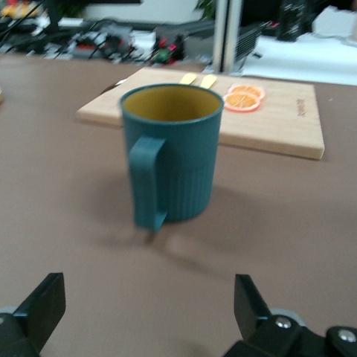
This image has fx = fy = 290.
hand lateral shift for the cup at (170,156) ... Right: 13 mm.
axial distance tip to the cup at (170,156) ... 51 mm.
